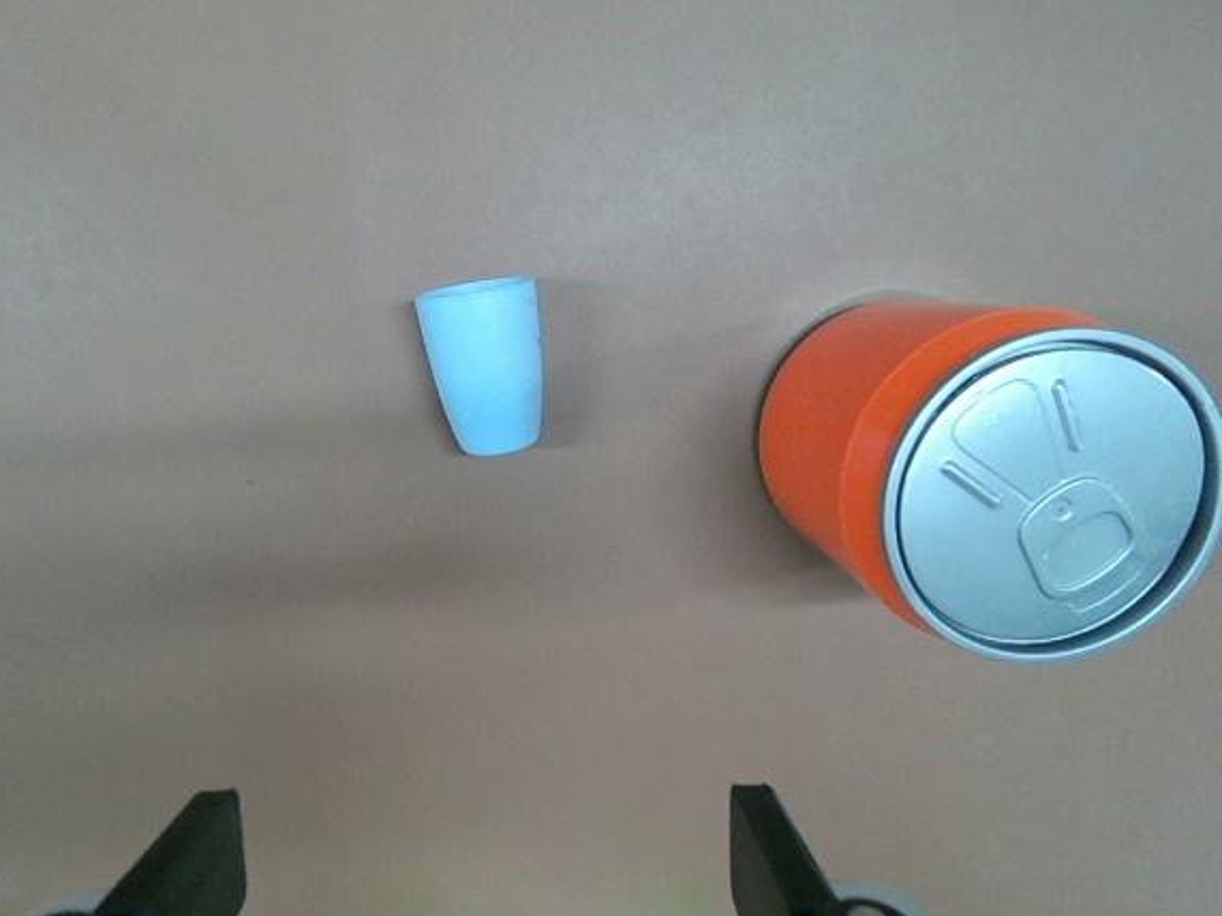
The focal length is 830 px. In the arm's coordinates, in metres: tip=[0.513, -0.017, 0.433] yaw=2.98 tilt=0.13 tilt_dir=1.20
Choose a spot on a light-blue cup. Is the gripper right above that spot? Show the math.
Light-blue cup: at (482, 332)
Going straight down, the gripper lands at: (535, 446)
Offset right in the picture ~ -0.029 m
Offset up in the picture ~ 0.075 m
Picture right, in the arm's axes = (cos(yaw), sin(yaw)) = (cos(2.98), sin(2.98)) = (-0.987, 0.161)
Picture up, in the arm's axes = (-sin(yaw), cos(yaw)) = (-0.161, -0.987)
Move = offset right * picture right + offset up * picture up = -0.029 * (-0.987, 0.161) + 0.075 * (-0.161, -0.987) = (0.017, -0.079) m
New position = tip + move = (0.513, -0.017) + (0.017, -0.079) = (0.530, -0.096) m
Length of the move = sqrt(0.017**2 + (-0.079)**2) = 0.081 m
Lined up (within 0.02 m)? 0.081 >= 0.02, so no
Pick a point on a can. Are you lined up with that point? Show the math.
Can: at (1004, 467)
Going straight down, the gripper lands at: (535, 446)
Offset right in the picture ~ 0.226 m
Offset up in the picture ~ 0.016 m, after correcting for the viewing angle (in raw pixels, the point is below the landing spot)
Picture right, in the arm's axes = (cos(yaw), sin(yaw)) = (cos(2.98), sin(2.98)) = (-0.987, 0.161)
Picture up, in the arm's axes = (-sin(yaw), cos(yaw)) = (-0.161, -0.987)
Move = offset right * picture right + offset up * picture up = 0.226 * (-0.987, 0.161) + 0.016 * (-0.161, -0.987) = (-0.226, 0.021) m
New position = tip + move = (0.513, -0.017) + (-0.226, 0.021) = (0.287, 0.004) m
Length of the move = sqrt((-0.226)**2 + 0.021**2) = 0.227 m
Lined up (within 0.02 m)? 0.227 >= 0.02, so no
